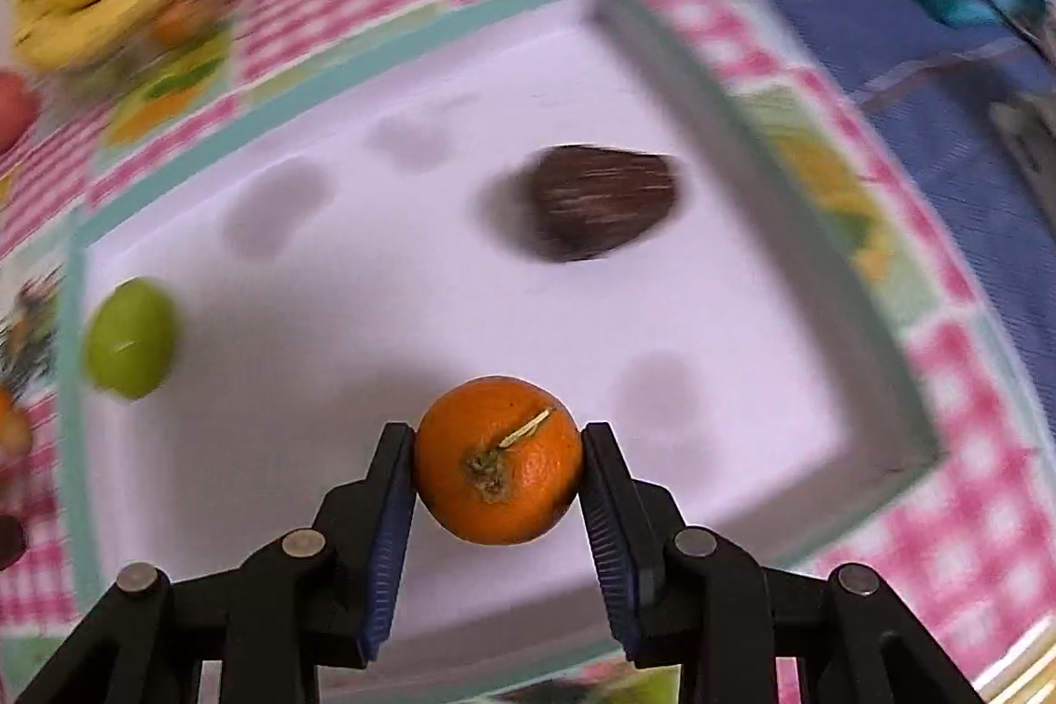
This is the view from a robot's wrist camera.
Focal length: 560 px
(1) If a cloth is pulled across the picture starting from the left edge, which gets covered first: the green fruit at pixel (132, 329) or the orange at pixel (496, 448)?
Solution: The green fruit.
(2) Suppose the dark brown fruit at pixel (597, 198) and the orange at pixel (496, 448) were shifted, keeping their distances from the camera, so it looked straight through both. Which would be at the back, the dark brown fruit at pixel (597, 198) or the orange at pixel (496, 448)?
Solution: The dark brown fruit.
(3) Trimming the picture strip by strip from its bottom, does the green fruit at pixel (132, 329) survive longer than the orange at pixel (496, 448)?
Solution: Yes.
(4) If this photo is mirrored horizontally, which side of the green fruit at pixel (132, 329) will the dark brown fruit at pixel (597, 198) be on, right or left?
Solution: Left.
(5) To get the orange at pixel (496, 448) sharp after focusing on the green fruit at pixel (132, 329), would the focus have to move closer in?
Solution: Yes.
